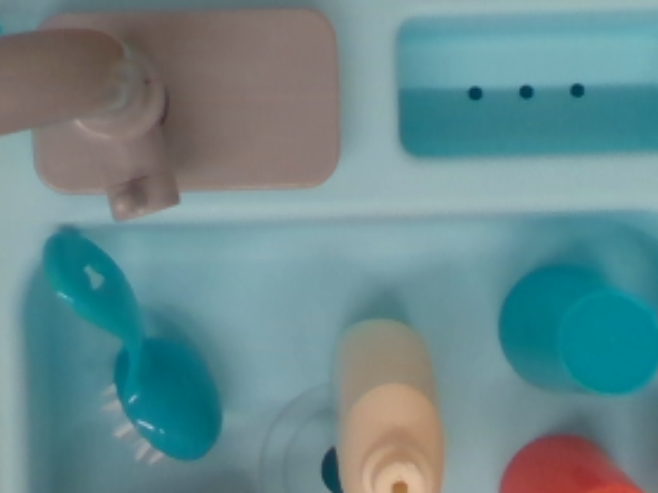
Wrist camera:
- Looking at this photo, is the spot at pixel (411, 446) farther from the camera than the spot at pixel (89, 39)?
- yes
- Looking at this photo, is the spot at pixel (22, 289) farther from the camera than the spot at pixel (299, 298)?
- no
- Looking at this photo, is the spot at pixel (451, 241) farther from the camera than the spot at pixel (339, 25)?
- yes
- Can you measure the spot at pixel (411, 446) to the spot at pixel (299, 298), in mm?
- 97 mm
